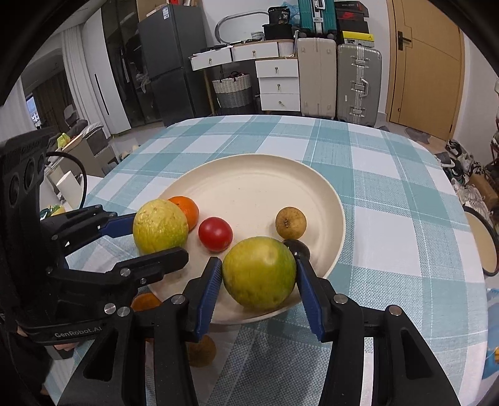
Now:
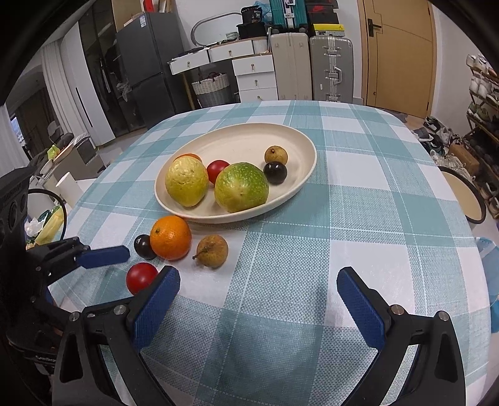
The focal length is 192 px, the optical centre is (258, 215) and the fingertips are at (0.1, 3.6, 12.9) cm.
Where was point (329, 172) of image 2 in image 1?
[355, 244]
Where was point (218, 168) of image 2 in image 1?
[213, 230]
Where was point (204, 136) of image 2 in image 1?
[205, 166]
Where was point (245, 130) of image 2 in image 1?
[257, 163]
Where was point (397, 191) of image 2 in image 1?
[428, 276]
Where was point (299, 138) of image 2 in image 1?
[323, 187]
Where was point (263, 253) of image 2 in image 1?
[256, 359]
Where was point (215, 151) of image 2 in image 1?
[217, 187]
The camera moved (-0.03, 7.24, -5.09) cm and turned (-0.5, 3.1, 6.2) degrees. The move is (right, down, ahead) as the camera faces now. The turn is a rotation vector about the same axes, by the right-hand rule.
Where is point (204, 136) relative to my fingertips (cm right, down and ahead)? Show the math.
In image 1: (205, 166)
Lens distortion: too large to triangulate
Depth by eye ≈ 29.4 cm
Right of the camera ≈ -9.1 cm
Down from the camera ≈ -13.3 cm
From the fingertips = (right, down, depth) - fingertips = (-9.1, -13.3, 29.4) - (0.1, 3.6, 12.9) = (-9.2, -16.9, 16.5) cm
Between the fingers? no
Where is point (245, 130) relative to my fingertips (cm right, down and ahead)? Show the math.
In image 1: (257, 163)
Lens distortion: too large to triangulate
Depth by eye ≈ 30.1 cm
Right of the camera ≈ -2.3 cm
Down from the camera ≈ -14.4 cm
From the fingertips = (right, down, depth) - fingertips = (-2.3, -14.4, 30.1) - (0.1, 3.6, 12.9) = (-2.4, -18.0, 17.2) cm
Between the fingers? no
